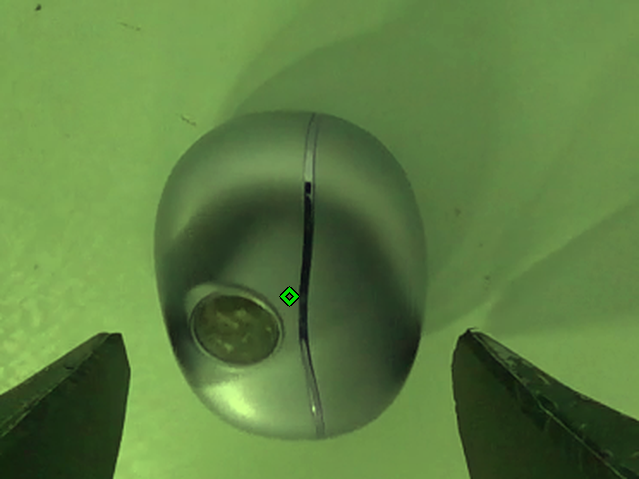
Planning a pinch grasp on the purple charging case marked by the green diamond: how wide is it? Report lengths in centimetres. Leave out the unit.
4.7
